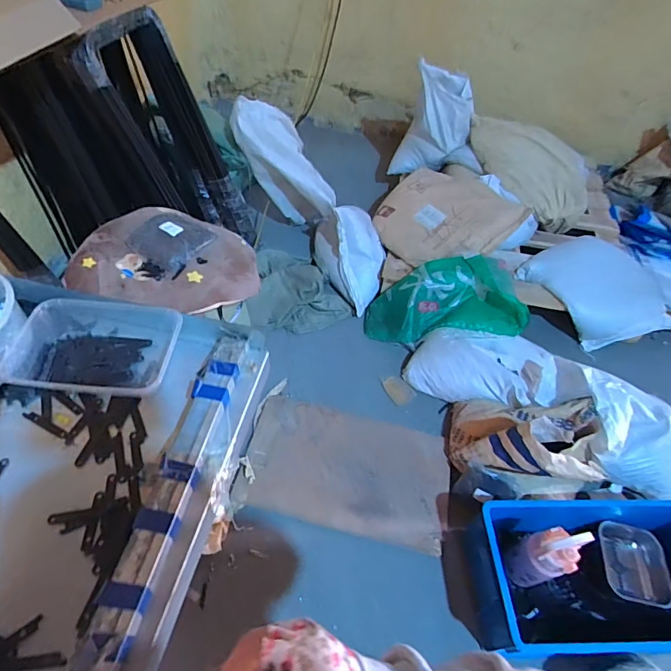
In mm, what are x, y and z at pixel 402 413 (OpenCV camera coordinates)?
(219, 257, 1457)

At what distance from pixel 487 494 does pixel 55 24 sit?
1527mm

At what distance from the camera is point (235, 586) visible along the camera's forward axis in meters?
1.077

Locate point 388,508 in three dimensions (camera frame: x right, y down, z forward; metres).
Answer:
(0.145, 0.477, 1.226)

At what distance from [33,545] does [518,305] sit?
1480 mm

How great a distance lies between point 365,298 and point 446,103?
0.912 metres

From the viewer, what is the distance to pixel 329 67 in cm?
226.8

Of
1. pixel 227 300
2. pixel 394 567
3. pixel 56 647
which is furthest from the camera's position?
pixel 394 567

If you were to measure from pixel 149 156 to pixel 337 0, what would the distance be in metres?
1.358

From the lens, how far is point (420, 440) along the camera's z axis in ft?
4.345

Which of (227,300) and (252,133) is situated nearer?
(227,300)

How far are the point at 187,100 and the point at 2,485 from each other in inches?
55.64

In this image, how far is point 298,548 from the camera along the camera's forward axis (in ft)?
3.670

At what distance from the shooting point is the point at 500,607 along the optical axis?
3.037 feet

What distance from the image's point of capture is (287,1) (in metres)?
2.144

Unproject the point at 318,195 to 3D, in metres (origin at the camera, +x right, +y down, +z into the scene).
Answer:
(-0.068, -0.558, 1.769)

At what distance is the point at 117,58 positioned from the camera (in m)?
1.463

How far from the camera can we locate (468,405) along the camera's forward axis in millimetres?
1363

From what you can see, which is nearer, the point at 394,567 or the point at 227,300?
the point at 227,300

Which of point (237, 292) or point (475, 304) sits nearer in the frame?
point (237, 292)

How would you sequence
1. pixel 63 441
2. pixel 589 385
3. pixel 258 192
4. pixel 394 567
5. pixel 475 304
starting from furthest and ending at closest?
pixel 258 192, pixel 475 304, pixel 589 385, pixel 394 567, pixel 63 441

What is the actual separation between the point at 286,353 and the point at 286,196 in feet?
2.331

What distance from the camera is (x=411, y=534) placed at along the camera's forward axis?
118.8cm
